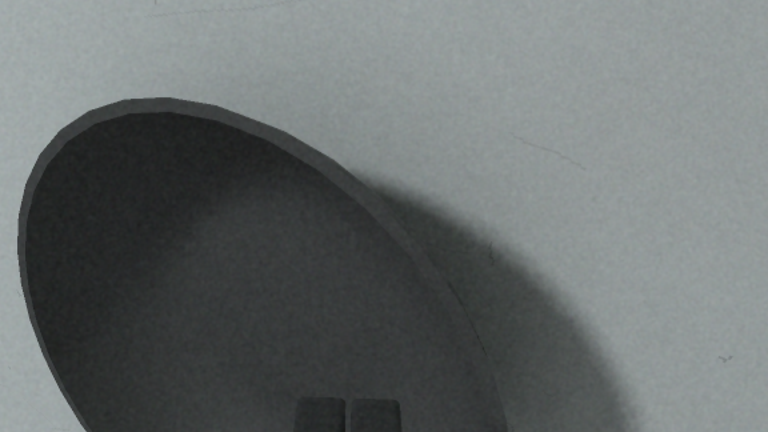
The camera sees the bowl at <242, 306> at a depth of 6.9 inches.
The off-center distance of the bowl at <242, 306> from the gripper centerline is 1.2 inches left.
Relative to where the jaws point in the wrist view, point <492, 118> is 1.5 inches up.
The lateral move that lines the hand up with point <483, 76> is 1.0 inches right.
